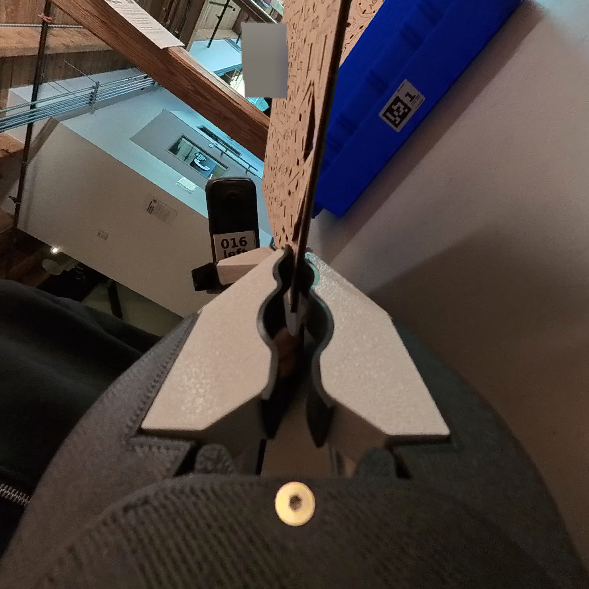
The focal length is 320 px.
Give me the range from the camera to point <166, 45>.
155.3 cm.
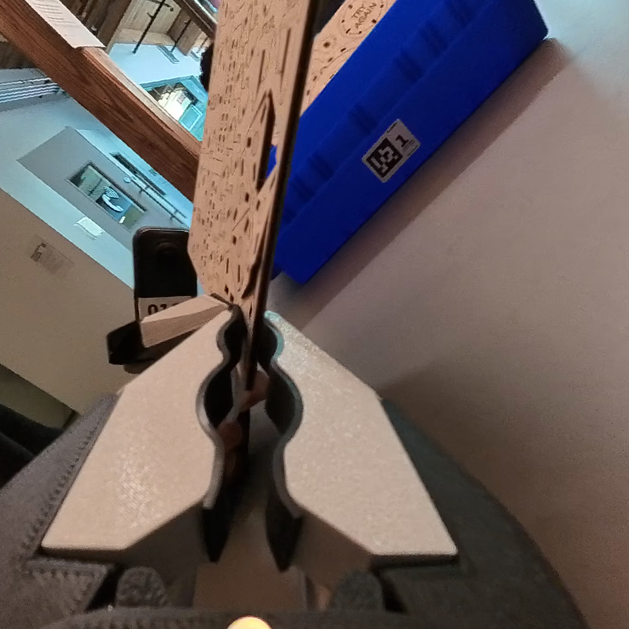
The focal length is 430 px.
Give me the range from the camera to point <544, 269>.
19.8 cm.
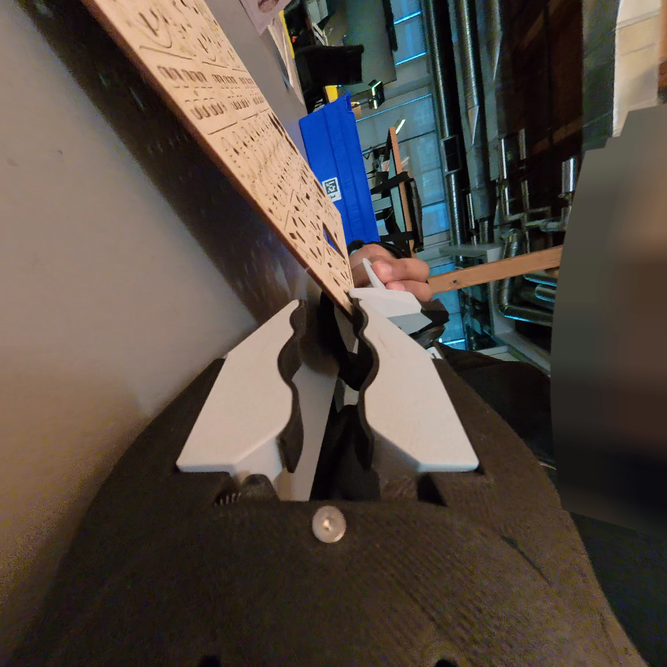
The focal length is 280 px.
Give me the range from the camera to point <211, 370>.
9.1 cm.
